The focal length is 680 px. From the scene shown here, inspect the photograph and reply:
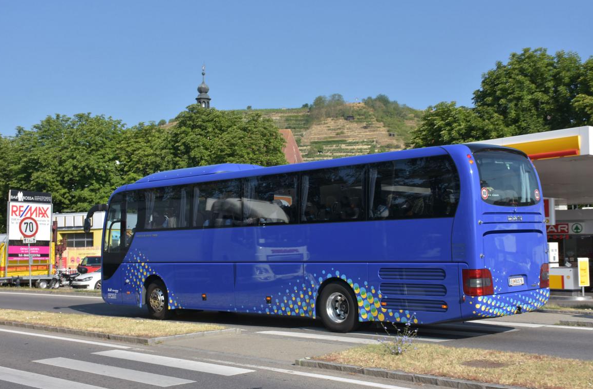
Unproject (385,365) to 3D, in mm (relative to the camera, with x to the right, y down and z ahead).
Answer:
(1130, 2160, 8541)

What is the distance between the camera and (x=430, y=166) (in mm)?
11688

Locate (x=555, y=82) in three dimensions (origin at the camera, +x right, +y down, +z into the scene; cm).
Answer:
(1616, -699, 4216)

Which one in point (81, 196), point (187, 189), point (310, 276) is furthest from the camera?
point (81, 196)

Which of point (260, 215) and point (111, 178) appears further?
point (111, 178)

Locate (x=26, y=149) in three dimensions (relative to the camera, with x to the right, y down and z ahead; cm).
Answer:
(-2394, -402, 5996)

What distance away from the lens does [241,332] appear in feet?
43.4

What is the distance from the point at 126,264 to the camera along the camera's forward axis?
696 inches

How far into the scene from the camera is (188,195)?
1609cm

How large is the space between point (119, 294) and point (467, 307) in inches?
402

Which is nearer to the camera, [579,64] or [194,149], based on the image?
[579,64]

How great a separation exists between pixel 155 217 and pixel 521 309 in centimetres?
924

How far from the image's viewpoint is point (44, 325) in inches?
568

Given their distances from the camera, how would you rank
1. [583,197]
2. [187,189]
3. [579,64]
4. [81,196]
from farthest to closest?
[81,196]
[579,64]
[583,197]
[187,189]

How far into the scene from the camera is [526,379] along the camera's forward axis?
7.36m

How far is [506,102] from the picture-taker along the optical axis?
42.5m

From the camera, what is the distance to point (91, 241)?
49.9 meters

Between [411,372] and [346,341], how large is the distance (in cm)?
363

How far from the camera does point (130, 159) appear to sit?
62.0m

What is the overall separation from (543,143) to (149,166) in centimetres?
4565

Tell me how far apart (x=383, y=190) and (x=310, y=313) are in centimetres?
298

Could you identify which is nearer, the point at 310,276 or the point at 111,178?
the point at 310,276

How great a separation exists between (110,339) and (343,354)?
5.18m
